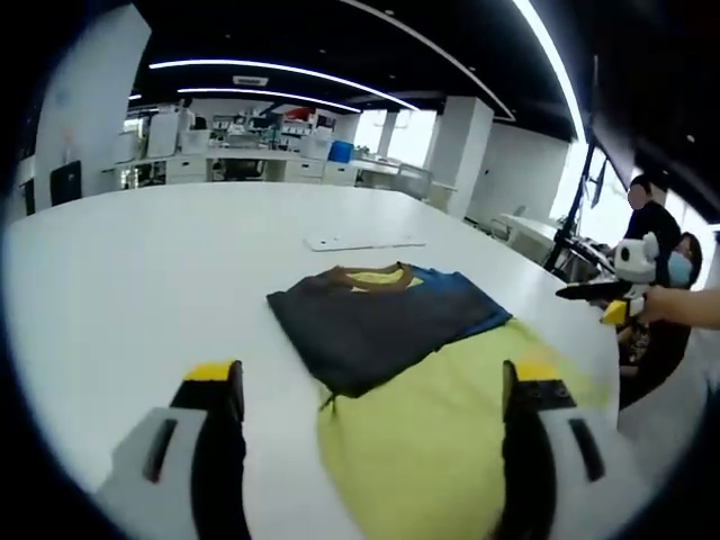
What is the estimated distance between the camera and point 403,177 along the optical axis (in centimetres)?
277.0

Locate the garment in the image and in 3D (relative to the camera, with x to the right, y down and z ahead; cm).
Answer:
(377, 315), at (0.8, 6.2, 28.1)

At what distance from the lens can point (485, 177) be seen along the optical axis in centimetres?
476.2

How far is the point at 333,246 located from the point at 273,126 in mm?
6198

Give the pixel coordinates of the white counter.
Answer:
(146, 270)

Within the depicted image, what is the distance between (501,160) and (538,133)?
1164mm

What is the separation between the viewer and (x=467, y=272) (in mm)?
487

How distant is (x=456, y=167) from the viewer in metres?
4.042

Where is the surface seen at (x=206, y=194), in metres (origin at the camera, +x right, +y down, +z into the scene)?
(-0.515, -0.218, 0.591)

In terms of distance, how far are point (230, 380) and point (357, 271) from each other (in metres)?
0.300

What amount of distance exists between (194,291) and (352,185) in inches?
98.16

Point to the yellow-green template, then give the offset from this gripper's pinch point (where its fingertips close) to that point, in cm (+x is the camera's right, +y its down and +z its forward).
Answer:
[433,428], offset (5.7, 9.1, 3.9)

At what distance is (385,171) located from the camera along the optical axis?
9.643ft

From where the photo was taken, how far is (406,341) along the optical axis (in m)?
0.250

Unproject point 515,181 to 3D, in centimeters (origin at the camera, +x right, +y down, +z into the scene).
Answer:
(313.2, -176.9, 421.5)

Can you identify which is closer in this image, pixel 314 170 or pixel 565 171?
pixel 314 170

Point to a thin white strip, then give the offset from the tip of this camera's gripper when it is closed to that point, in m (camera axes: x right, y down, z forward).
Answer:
[367,241], offset (-0.005, -0.099, 0.387)

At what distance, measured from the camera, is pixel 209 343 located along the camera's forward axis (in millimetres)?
186

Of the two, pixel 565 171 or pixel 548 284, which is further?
pixel 565 171

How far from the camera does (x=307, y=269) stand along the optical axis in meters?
0.358

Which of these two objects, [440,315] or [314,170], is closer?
[440,315]
